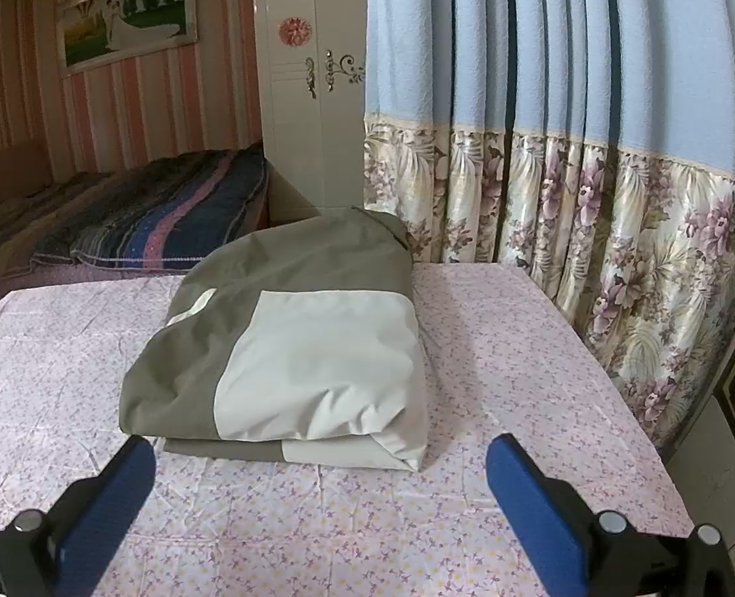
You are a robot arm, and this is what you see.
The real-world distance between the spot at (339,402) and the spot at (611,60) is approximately 699 millimeters.
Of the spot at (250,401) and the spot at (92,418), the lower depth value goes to the spot at (250,401).
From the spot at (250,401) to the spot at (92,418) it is 224 millimeters.
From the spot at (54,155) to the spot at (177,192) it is 2164 millimeters.
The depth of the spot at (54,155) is 2722 millimeters.
